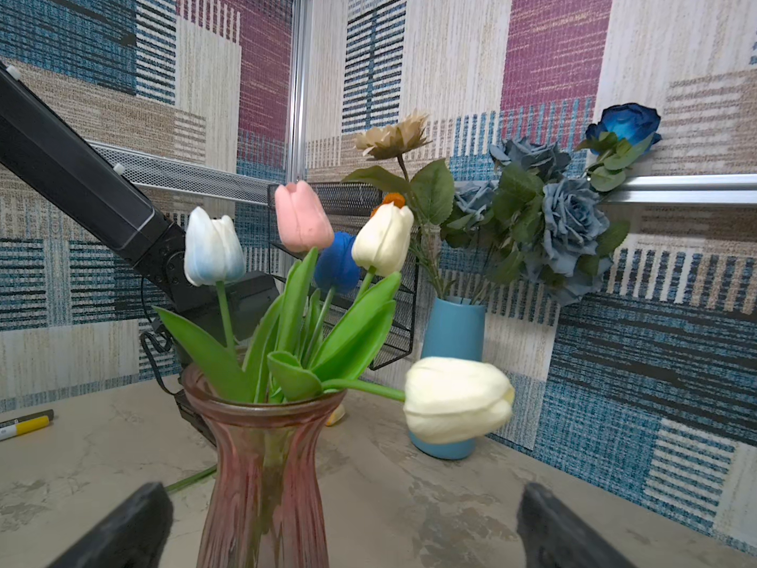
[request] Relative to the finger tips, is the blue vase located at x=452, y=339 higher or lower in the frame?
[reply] The blue vase located at x=452, y=339 is higher in the frame.
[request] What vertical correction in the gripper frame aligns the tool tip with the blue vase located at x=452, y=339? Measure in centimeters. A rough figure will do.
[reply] Move 18 cm down.
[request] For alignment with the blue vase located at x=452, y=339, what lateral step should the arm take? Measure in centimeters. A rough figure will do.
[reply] Looks like 16 cm right.
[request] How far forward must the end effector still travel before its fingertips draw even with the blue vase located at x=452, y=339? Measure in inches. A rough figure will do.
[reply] 14 in along the approach axis.
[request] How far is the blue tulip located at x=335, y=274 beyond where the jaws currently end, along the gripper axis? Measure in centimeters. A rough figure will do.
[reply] Something like 19 cm.
